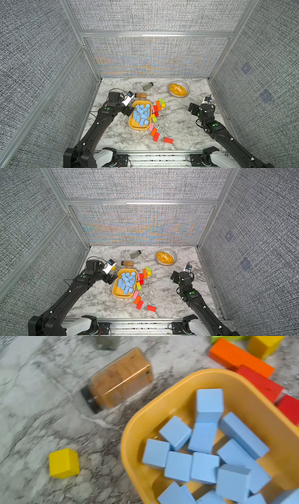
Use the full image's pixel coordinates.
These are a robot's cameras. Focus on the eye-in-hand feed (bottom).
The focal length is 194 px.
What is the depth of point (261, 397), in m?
0.208
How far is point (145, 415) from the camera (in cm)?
23.1
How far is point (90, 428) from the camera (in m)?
0.301
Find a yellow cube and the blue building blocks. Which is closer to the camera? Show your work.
Yellow cube: at (63, 463), depth ~ 25.9 cm
Blue building blocks: at (216, 466), depth ~ 22.6 cm
Depths: 22.6 < 25.9
Closer: blue building blocks
